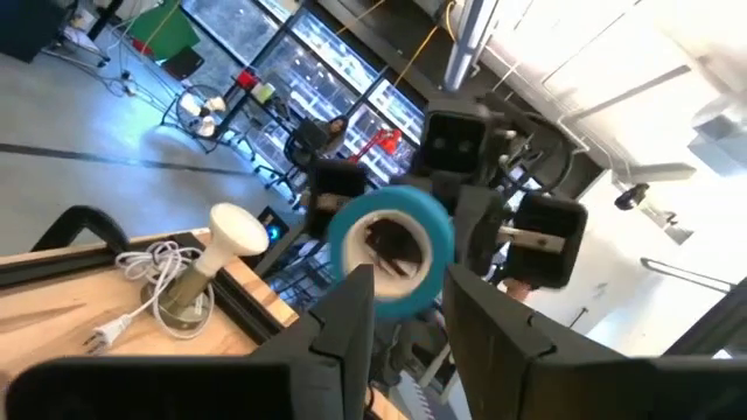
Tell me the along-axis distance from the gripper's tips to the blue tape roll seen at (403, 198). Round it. ~0.06 m
